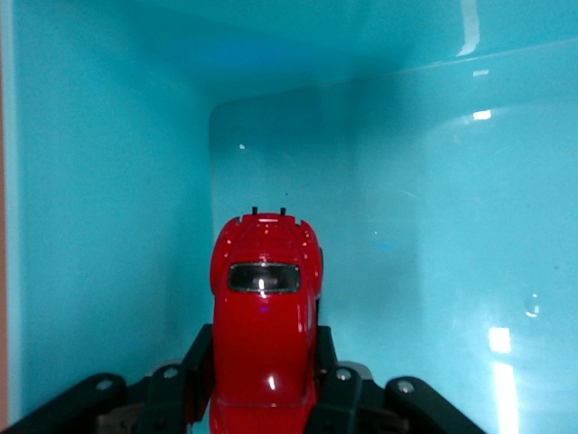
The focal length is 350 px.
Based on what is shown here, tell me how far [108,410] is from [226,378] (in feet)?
0.136

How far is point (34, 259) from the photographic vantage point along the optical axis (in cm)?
10.3

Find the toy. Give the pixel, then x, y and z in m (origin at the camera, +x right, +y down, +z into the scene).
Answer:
[266,316], at (-0.009, 0.038, 0.136)

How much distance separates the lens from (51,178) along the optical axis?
0.109m

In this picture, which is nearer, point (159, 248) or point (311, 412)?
point (311, 412)

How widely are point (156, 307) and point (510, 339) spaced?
15.7cm

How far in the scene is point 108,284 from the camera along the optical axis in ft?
0.419

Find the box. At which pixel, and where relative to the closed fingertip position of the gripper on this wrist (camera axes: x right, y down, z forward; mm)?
(109,227), offset (-57, -56, -34)

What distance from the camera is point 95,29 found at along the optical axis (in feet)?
0.403

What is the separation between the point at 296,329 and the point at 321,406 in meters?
0.041

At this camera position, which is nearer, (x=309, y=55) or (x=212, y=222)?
(x=309, y=55)

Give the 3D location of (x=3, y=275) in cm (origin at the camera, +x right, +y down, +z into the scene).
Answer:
(-7.9, 1.6, 9.5)

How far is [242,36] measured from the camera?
0.140 meters

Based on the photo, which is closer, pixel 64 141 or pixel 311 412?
pixel 311 412

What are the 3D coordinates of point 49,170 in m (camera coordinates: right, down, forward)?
(-0.076, -0.015, 0.108)

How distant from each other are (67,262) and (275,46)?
4.53 inches

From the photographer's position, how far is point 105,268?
0.415 feet

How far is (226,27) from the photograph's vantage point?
0.437ft

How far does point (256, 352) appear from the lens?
0.133 m
